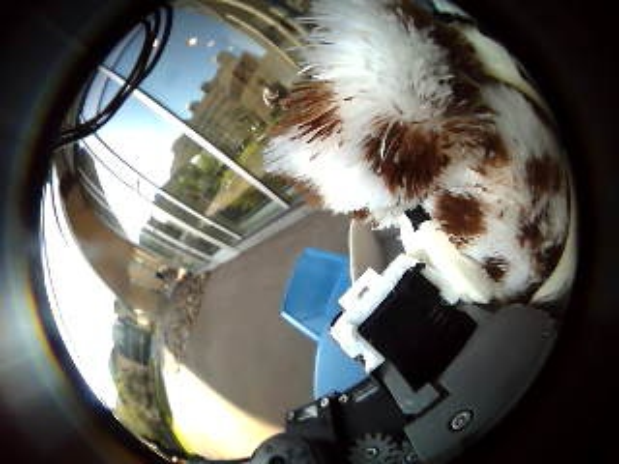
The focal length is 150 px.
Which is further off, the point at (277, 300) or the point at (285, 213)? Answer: the point at (285, 213)
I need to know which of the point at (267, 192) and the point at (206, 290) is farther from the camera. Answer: the point at (206, 290)
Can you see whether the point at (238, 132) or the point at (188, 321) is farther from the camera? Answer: the point at (188, 321)
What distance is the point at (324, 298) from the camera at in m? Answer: roughly 0.76 m
